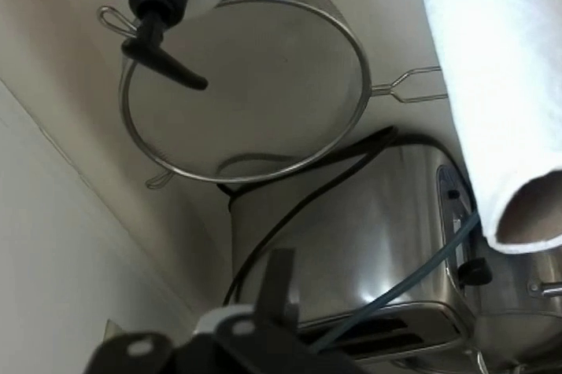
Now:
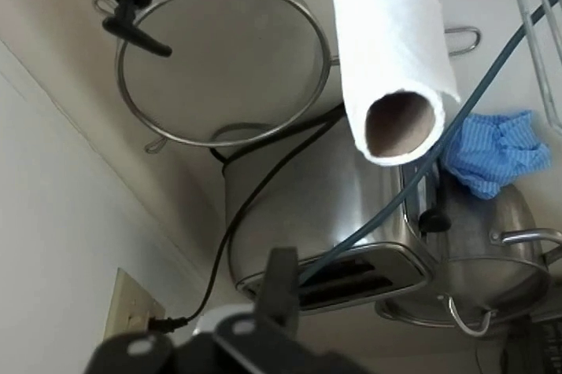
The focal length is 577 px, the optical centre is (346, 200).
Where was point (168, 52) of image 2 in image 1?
[202, 84]
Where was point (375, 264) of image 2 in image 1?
[408, 321]
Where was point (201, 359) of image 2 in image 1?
on the gripper
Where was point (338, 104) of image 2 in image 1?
[370, 136]
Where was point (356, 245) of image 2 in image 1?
[392, 303]
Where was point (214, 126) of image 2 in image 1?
[223, 156]
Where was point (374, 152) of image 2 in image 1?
[500, 239]
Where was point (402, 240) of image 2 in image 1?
[443, 298]
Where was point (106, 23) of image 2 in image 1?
[127, 46]
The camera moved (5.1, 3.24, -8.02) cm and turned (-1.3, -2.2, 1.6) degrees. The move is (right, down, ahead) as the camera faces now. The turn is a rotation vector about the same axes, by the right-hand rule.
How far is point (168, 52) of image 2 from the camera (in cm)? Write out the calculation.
In image 1: (202, 84)
Lens distortion: small
Without the rotation = (202, 84) rotated by (1.3, 2.2, -1.6) degrees = (221, 75)
Disparity in x = 221 - 168 = 53 px
Pixels from centre = 221 - 346 = -125 px
Depth = (focal length * move right - pixels from centre * move ahead) / disparity = (577 * 5.1 - (-125) * (-8.02)) / 53 = (2942.7 - 1002.5) / 53 = 1940.2 / 53 = 36.6 cm
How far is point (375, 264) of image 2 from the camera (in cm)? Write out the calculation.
In image 1: (408, 321)
Lens distortion: small
Without the rotation = (408, 321) rotated by (1.3, 2.2, -1.6) degrees = (433, 306)
Disparity in x = 433 - 375 = 58 px
Pixels from centre = 433 - 346 = 87 px
Depth = (focal length * move right - pixels from centre * move ahead) / disparity = (577 * 5.1 - 87 * (-8.02)) / 58 = (2942.7 - (-697.74)) / 58 = 3640.44 / 58 = 62.8 cm
